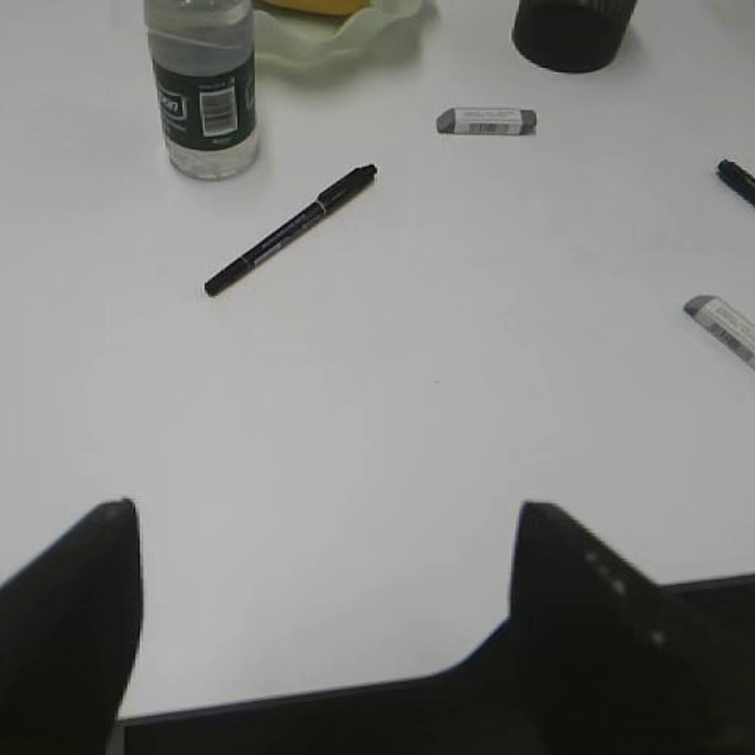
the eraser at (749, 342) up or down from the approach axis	down
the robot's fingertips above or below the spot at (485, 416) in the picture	below
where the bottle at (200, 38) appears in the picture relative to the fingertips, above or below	above
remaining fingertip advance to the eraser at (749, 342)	297 millimetres
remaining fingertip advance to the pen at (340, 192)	382 millimetres
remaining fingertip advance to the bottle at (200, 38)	350 millimetres
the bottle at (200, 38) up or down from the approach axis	up
